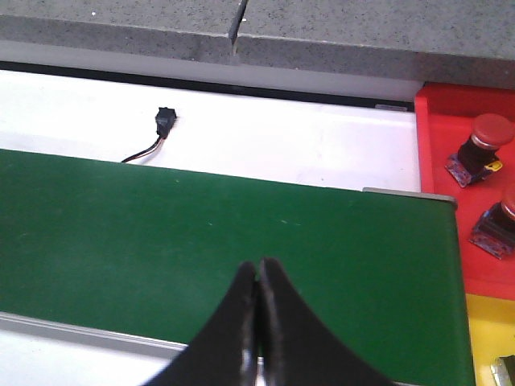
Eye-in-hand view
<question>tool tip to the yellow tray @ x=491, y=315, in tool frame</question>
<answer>7.8 inches right, 6.1 inches down and 7.2 inches forward</answer>
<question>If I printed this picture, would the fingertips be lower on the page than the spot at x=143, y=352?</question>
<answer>no</answer>
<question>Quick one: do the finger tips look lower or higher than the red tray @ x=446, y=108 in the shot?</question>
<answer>lower</answer>
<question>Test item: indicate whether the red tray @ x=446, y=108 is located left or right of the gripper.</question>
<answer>right</answer>
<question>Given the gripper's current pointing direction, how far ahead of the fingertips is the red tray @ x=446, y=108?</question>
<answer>14.7 inches</answer>
